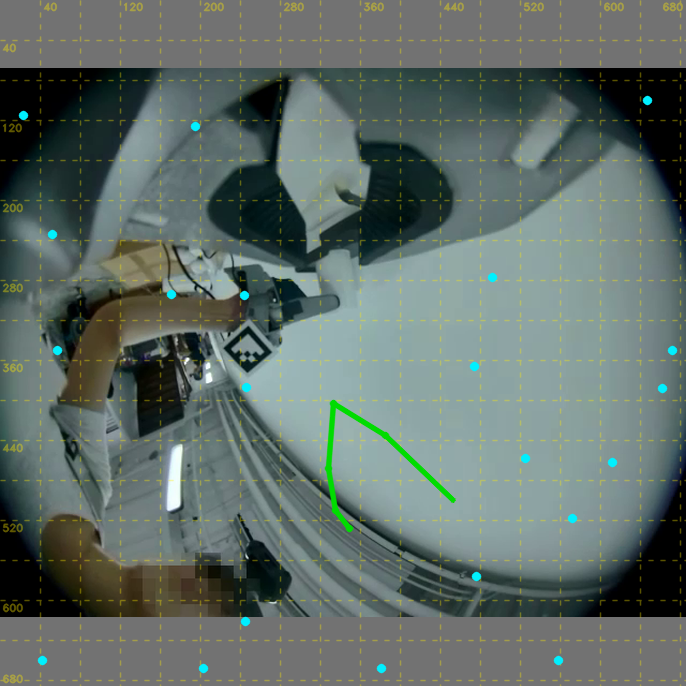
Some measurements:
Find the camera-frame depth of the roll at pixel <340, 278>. 25.0 cm
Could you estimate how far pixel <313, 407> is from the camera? 60.6 cm
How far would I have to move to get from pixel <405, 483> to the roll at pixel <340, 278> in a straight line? 58.9 cm
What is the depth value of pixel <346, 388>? 43.3 cm
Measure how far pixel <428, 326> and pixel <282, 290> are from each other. 25.6 cm
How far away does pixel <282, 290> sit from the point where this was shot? 27.8 cm
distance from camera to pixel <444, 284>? 19.2 cm
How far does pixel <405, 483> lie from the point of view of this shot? 39.0 cm
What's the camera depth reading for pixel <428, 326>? 23.1 cm
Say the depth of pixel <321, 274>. 25.9 cm
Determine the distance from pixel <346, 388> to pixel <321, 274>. 29.8 cm
